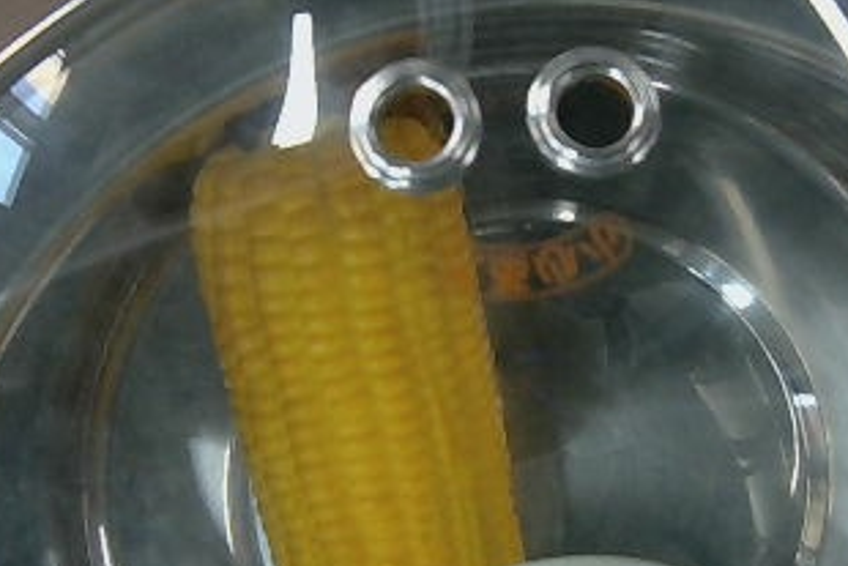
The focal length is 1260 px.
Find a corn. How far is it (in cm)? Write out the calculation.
Position in the image: (337, 280)
Edges: (243, 431), (492, 369)
Apparent size = sqrt((492 - 243)^2 + (431 - 369)^2) = 257 px
Actual size: about 4.8 cm
Distance from the camera = focal length * actual size / apparent size = 1260 * 4.8 / 257 = 23.5 cm
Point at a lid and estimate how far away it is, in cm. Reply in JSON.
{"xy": [685, 214], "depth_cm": 27.6}
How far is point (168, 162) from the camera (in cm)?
20.3
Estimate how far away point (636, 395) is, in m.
0.292
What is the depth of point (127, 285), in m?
0.221
